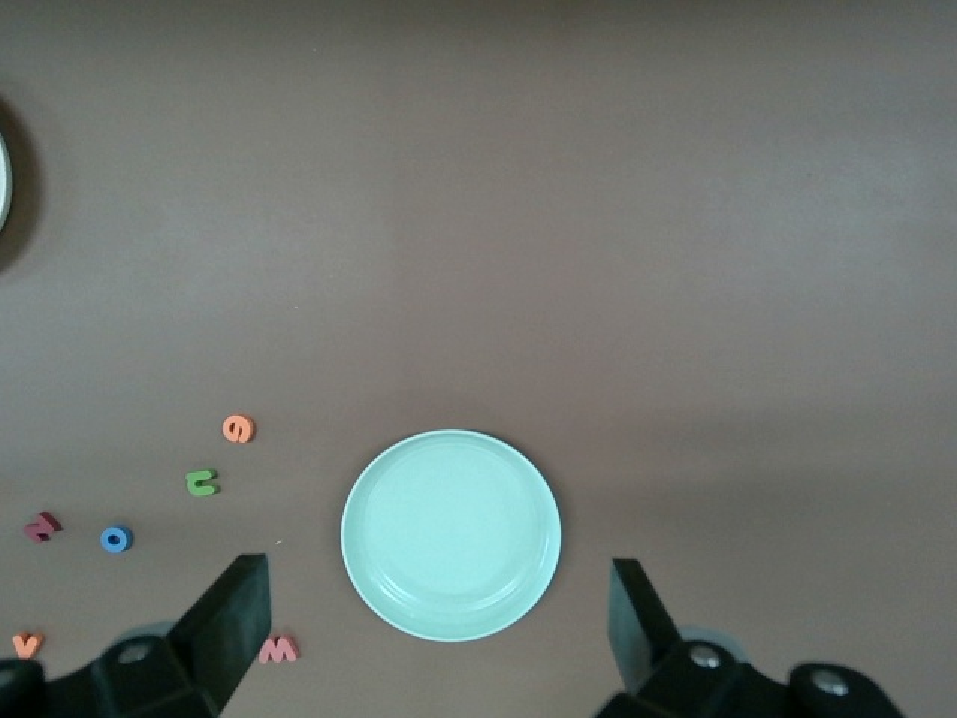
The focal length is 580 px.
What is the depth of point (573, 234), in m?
0.519
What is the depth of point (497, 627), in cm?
52.7
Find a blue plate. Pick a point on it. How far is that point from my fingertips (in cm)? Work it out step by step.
Where the fingertips would meet: pixel (444, 572), depth ≈ 16.4 cm
Blue plate: pixel (450, 519), depth ≈ 53.6 cm
Forward = object depth - fingertip depth = 53.6 - 16.4 = 37.2 cm
Right of the fingertips ≈ -1.8 cm
Down from the fingertips ≈ 8.7 cm
Distance = √(forward² + right² + down²) = √(37.2² + (-1.8)² + 8.7²) = 38.2 cm
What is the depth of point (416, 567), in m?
0.540
